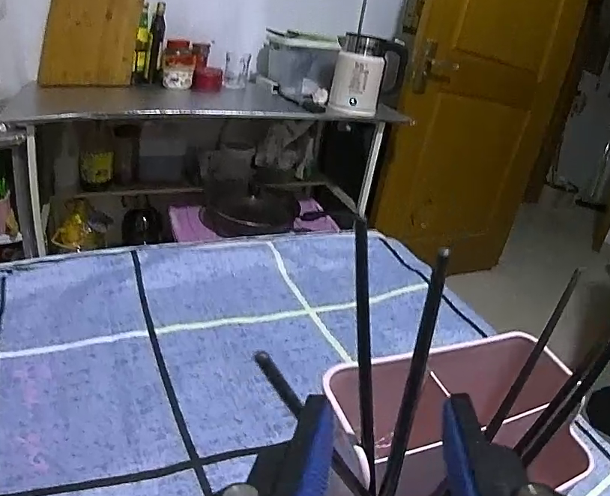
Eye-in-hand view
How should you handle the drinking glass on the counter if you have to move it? I should grip it gently around its sides and keep it upright, since glass can break.
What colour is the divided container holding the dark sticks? The divided container is pink.
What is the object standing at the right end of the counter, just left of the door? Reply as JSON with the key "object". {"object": "electric kettle"}
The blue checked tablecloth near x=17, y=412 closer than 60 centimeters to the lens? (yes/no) Yes.
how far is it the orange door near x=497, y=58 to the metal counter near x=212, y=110 Roughly 105 centimeters.
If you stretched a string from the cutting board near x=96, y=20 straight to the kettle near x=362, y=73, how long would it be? Roughly 85 centimeters.
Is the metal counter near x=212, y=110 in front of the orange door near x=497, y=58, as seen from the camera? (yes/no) Yes.
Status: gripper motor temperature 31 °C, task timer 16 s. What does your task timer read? 16 s
